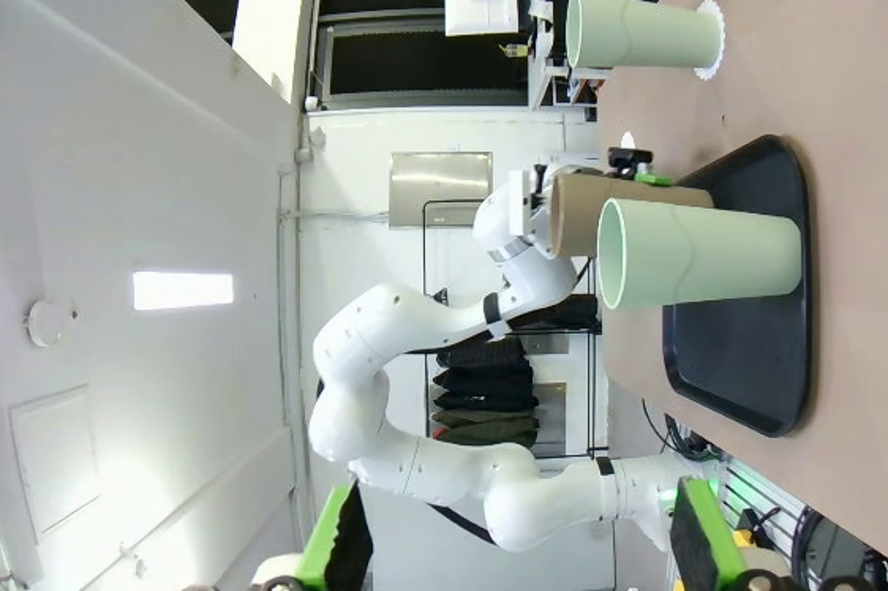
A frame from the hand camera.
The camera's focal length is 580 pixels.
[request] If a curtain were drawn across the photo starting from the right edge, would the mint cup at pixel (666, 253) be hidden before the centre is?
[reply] Yes
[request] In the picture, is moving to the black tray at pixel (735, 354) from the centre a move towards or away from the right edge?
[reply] Towards
